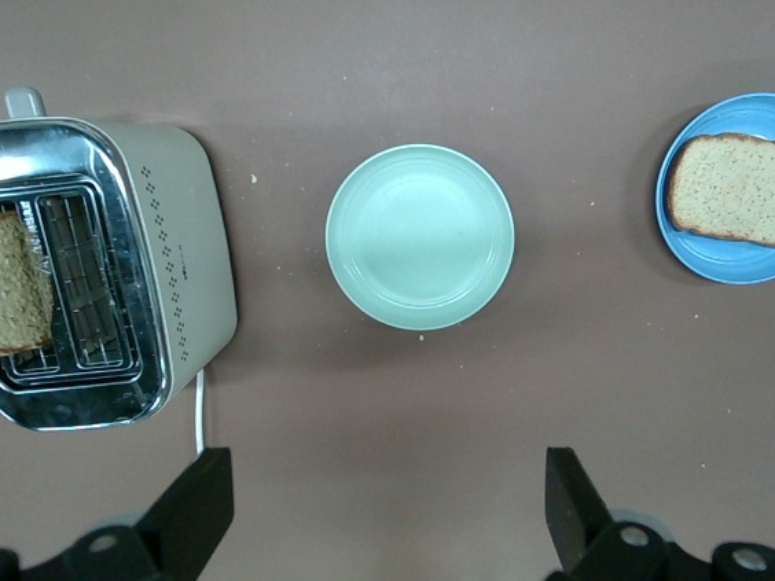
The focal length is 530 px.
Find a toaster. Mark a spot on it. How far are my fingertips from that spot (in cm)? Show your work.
Where the fingertips would meet: at (391, 458), depth ≈ 16.4 cm
Toaster: at (116, 202), depth ≈ 39.8 cm
Forward = object depth - fingertip depth = 39.8 - 16.4 = 23.4 cm
Right of the fingertips ≈ -22.2 cm
Down from the fingertips ≈ -10.3 cm
Total distance = sqrt(forward^2 + right^2 + down^2) = sqrt(23.4^2 + (-22.2)^2 + (-10.3)^2) = 33.9 cm
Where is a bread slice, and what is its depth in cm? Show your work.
Location: (737, 183)
Edge pixels: (730, 239), (745, 135)
Size in pixels = sqrt((745 - 730)^2 + (239 - 135)^2) = 105 px
Real size ≈ 10.7 cm
Depth = focal length * real size / size in pixels = 530 * 10.7 / 105 = 54.0 cm
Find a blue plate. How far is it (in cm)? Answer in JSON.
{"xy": [764, 114], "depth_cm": 54.7}
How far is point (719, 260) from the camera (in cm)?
57.9
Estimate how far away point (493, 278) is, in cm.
57.6
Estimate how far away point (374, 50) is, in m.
0.547
